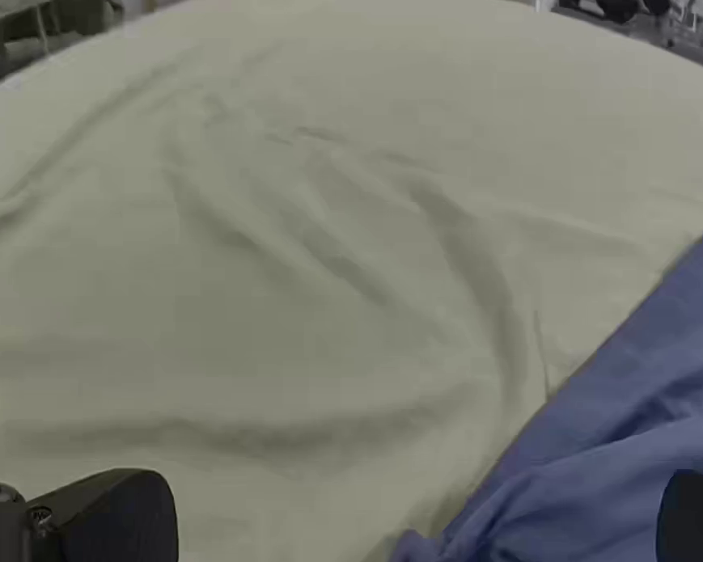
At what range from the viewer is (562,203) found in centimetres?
34.0

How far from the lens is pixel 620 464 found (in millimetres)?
169

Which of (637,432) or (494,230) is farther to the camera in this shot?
(494,230)

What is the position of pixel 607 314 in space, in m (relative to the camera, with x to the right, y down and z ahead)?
(0.151, 0.022, 0.244)

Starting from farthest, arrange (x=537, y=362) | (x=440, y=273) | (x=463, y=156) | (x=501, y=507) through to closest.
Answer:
(x=463, y=156) > (x=440, y=273) > (x=537, y=362) > (x=501, y=507)

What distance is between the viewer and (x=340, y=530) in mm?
174

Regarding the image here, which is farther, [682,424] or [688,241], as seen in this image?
[688,241]

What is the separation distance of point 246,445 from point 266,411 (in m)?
0.020

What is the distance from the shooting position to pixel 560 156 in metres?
0.405

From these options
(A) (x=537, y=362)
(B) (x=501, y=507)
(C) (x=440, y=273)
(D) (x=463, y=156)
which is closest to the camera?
(B) (x=501, y=507)

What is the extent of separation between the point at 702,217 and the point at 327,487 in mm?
371

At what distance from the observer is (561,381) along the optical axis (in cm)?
21.5

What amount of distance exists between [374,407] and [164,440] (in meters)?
0.104

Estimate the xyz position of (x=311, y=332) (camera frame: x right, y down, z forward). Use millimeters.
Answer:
(-22, 28, 252)

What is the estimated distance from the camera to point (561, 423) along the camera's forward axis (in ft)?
0.643

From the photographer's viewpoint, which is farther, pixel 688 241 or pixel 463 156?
pixel 463 156

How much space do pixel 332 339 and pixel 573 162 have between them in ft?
0.998

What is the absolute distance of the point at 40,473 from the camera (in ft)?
0.633

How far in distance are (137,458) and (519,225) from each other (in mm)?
287

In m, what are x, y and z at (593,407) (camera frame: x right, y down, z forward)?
(0.117, 0.064, 0.199)

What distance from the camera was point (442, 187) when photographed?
1.193 feet

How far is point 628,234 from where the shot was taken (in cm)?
30.5

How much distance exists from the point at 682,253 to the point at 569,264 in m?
0.102
